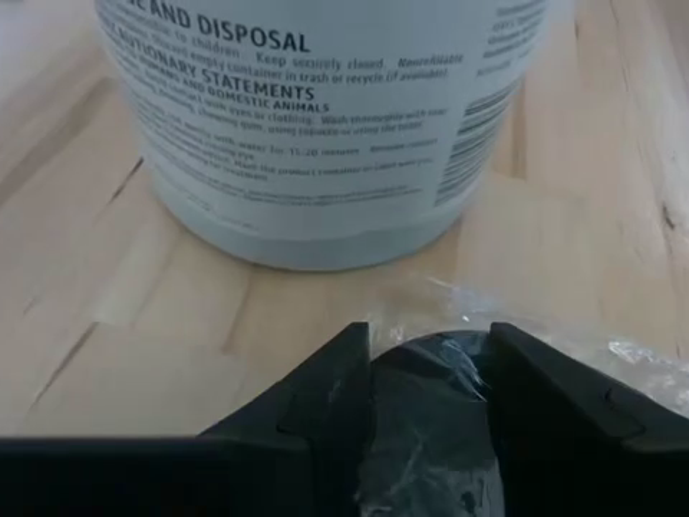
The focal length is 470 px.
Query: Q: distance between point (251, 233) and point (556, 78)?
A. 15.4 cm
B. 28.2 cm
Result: A. 15.4 cm
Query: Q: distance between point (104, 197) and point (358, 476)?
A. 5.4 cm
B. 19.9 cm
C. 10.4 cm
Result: C. 10.4 cm
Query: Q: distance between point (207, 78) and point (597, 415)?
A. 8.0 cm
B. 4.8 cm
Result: A. 8.0 cm
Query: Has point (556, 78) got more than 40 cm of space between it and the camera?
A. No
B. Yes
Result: A. No
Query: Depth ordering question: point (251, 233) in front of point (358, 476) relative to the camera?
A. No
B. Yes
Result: A. No
